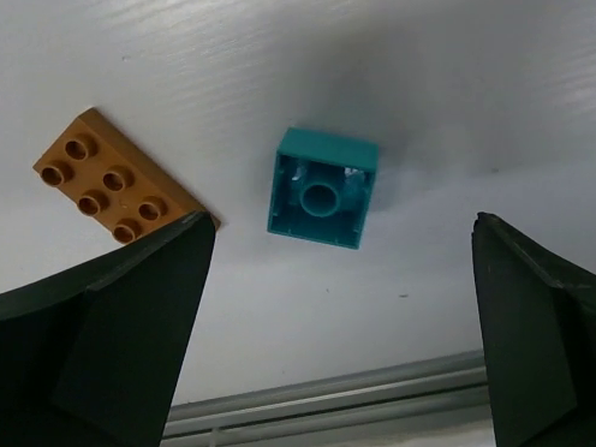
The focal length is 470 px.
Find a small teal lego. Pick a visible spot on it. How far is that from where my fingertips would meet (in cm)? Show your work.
Where the fingertips would meet: at (330, 225), depth ≈ 14.9 cm
Small teal lego: at (323, 179), depth ≈ 15.1 cm
Forward = object depth - fingertip depth = 15.1 - 14.9 = 0.2 cm
Right of the fingertips ≈ -0.2 cm
Down from the fingertips ≈ -1.4 cm
Total distance = sqrt(forward^2 + right^2 + down^2) = sqrt(0.2^2 + (-0.2)^2 + (-1.4)^2) = 1.4 cm
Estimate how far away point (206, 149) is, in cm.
17.2
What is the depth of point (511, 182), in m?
0.17
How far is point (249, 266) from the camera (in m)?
0.20
